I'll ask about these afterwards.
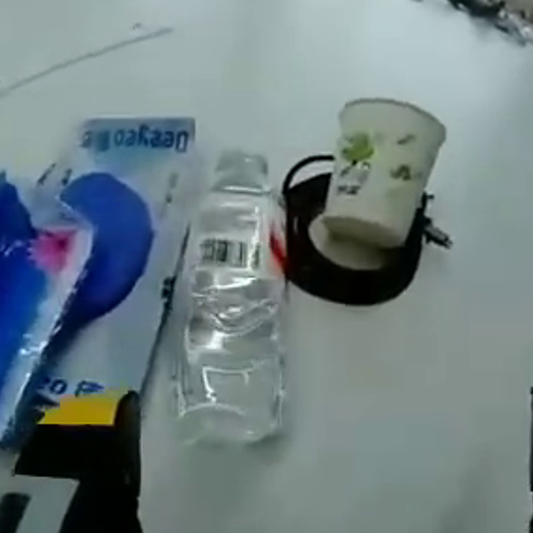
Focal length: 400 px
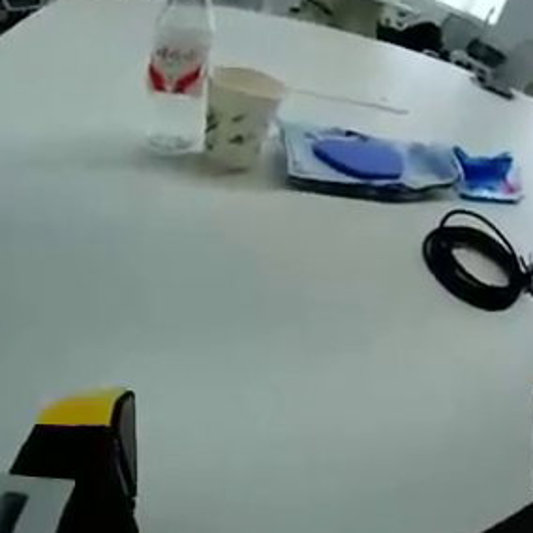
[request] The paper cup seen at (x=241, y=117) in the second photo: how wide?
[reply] 2.2 inches.
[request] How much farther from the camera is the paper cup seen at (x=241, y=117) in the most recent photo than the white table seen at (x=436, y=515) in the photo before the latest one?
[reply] 6.5 inches.
